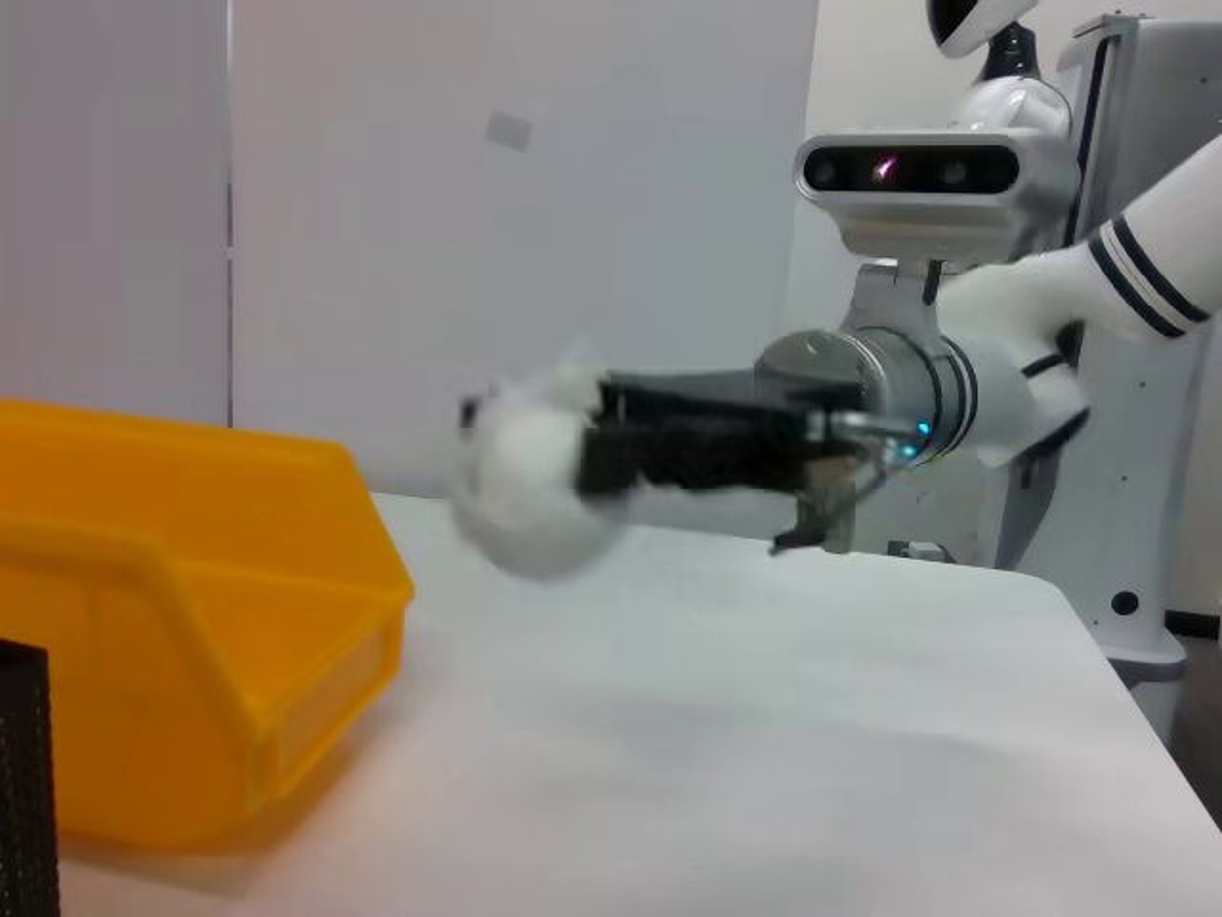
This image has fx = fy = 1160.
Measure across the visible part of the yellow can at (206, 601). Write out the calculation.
True size ≈ 18.0 cm
Opposite edges: (206, 426), (206, 853)
Size in pixels = 853 − 426 = 427 px
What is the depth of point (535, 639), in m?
0.621
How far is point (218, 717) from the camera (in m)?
0.379
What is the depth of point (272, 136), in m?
0.835
